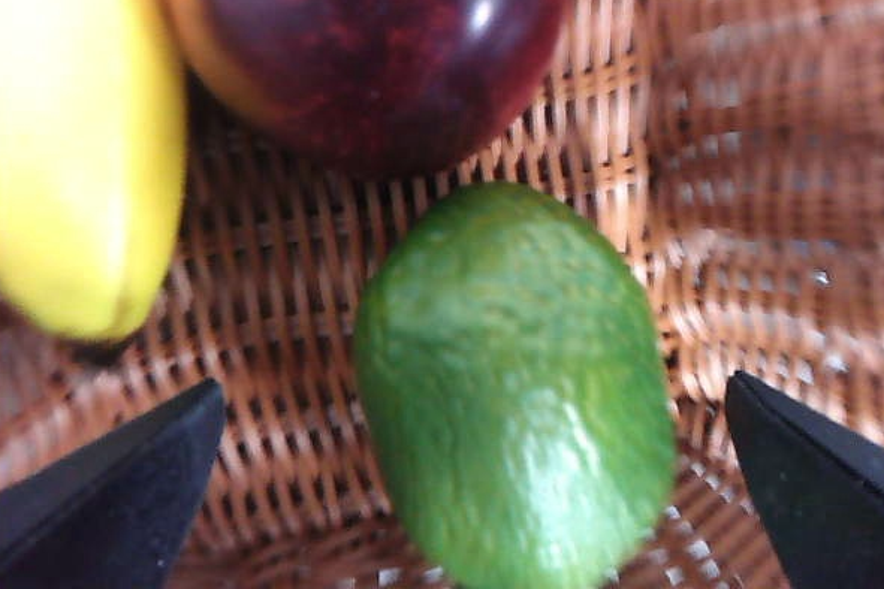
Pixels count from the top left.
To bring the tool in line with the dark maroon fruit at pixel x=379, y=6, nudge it left.
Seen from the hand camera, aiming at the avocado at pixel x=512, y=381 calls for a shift up.
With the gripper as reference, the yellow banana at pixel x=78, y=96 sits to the left.
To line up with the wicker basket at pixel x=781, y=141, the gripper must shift right.
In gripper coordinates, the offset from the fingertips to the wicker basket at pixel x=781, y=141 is 6.2 cm right, 3.9 cm up and 3.5 cm forward.
